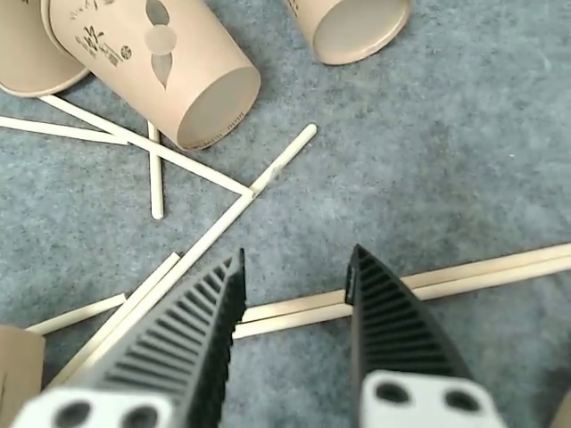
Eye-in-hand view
sensor-to-pixel (x=199, y=206) distance - 0.202 meters
camera proximity pixel (x=28, y=378) vs pixel (x=377, y=223) - pixel (x=28, y=378)
camera-to-pixel (x=453, y=18) distance - 0.233 meters
range to pixel (x=434, y=374) - 0.080 meters
depth of pixel (x=442, y=354) - 0.086 meters
pixel (x=191, y=205) observed depth - 0.203 meters
spatial distance pixel (x=442, y=354) to pixel (x=434, y=374) - 0.008 meters
